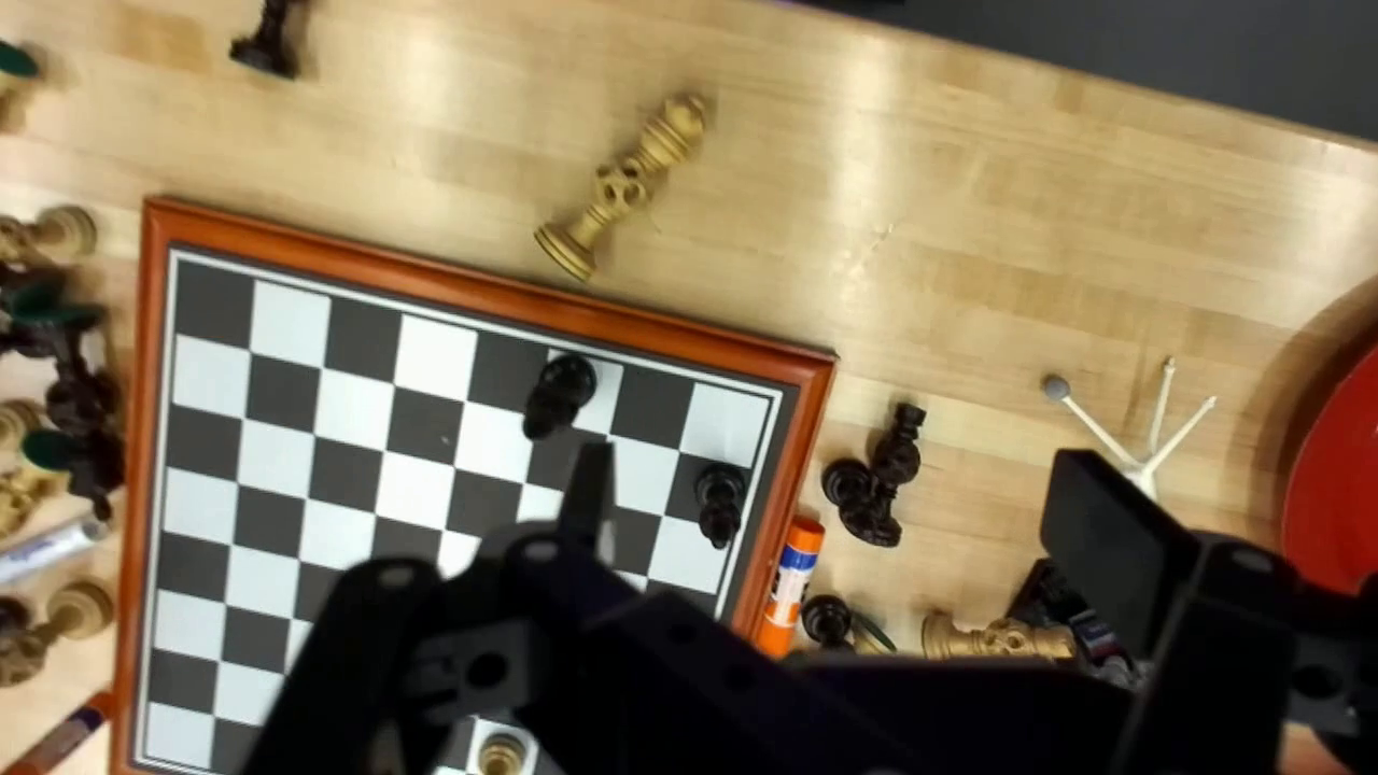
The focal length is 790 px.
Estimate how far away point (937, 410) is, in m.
0.439
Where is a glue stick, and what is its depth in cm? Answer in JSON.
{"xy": [789, 588], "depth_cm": 44.9}
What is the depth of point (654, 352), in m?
0.416
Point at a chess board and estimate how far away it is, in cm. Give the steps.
Pixel: (431, 431)
Opposite edges: (131, 486), (784, 527)
Size in the image = sqrt((784 - 131)^2 + (527 - 486)^2) = 654 px
Physical size: about 37.2 cm
Distance from the camera = focal length * physical size / size in the image = 790 * 37.2 / 654 = 44.9 cm
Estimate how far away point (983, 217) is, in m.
0.412
